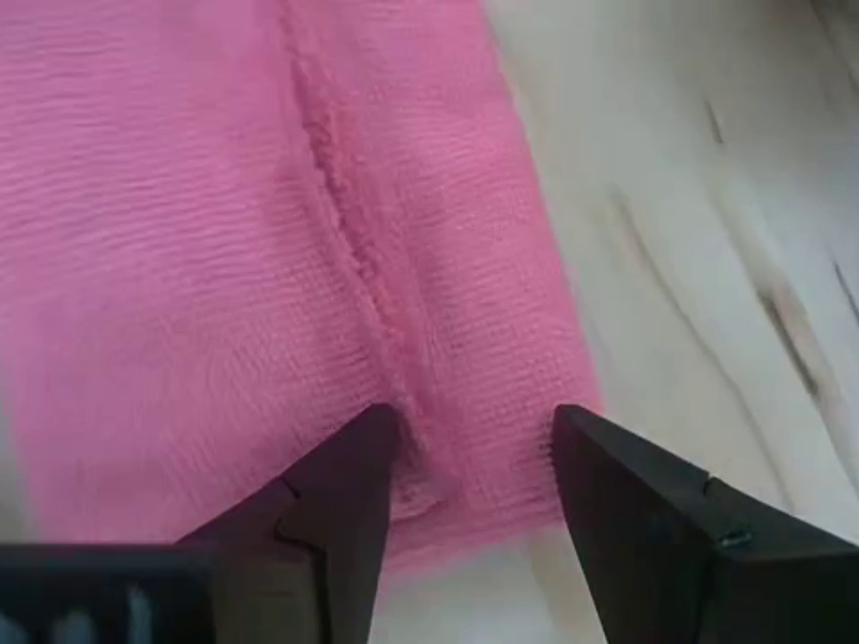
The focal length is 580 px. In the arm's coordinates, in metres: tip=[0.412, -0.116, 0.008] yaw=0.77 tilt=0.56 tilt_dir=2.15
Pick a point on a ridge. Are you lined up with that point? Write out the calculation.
Ridge: at (349, 251)
Going straight down, the gripper lands at: (466, 425)
Gap right in the picture ≈ -0.025 m
Gap up in the picture ≈ 0.036 m
Picture right, in the arm's axes = (cos(yaw), sin(yaw)) = (cos(0.77), sin(0.77)) = (0.718, 0.696)
Picture up, in the arm's axes = (-sin(yaw), cos(yaw)) = (-0.696, 0.718)
Move = gap right × picture right + gap up × picture up = -0.025 × (0.718, 0.696) + 0.036 × (-0.696, 0.718) = (-0.043, 0.008) m
Goal = tip + move = (0.412, -0.116) + (-0.043, 0.008) = (0.369, -0.108) m
Distance to move = √((-0.043)² + 0.008²) = 0.044 m
Lined up (within 0.02 m)? 0.044 ≥ 0.02, so no
